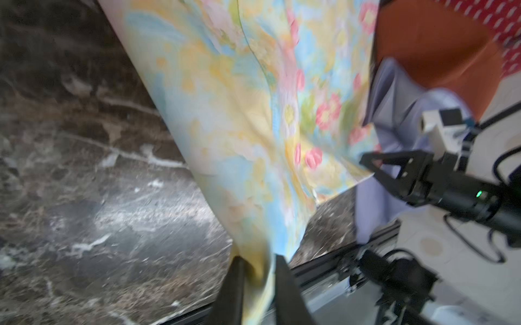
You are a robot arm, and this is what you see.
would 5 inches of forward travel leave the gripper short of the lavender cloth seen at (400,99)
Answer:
yep
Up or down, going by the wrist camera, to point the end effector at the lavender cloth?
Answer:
up
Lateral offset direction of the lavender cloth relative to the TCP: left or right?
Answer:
right
